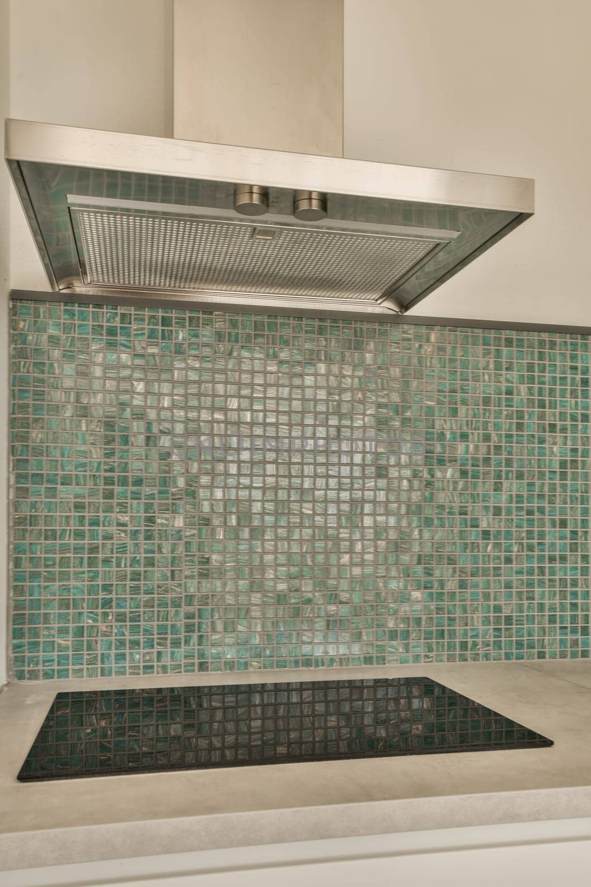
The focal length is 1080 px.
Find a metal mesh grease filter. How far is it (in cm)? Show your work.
Position in the image: (242, 255)
Edge pixels: (82, 248), (436, 248)
Size in pixels = 436 − 82 = 354 px
True size ≈ 48.0 cm
Depth = focal length × true size / size in pixels = 1080 × 48.0 / 354 = 146.4 cm
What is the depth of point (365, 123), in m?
1.712
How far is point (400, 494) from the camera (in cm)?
169.7
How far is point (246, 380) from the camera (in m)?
1.650
